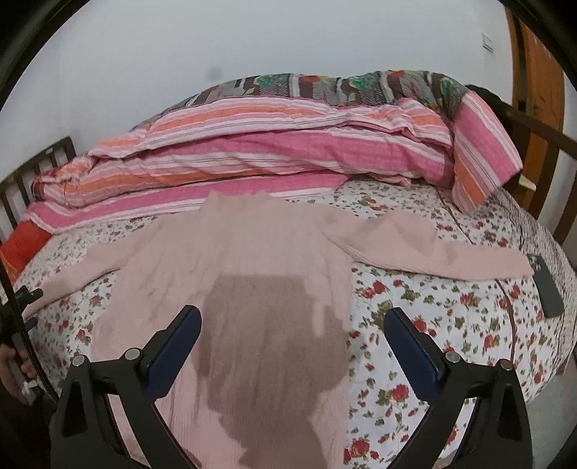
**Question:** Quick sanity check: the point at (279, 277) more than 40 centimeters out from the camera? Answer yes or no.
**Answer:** no

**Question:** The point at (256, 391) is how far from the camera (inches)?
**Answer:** Roughly 7.0 inches.

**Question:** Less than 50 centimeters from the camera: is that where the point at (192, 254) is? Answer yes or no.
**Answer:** yes

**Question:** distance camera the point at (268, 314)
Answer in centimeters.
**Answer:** Approximately 23.6 centimeters.

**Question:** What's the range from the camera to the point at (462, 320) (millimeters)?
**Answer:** Close to 201 millimeters.

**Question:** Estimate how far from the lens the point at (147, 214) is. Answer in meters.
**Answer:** 0.468 meters, roughly.

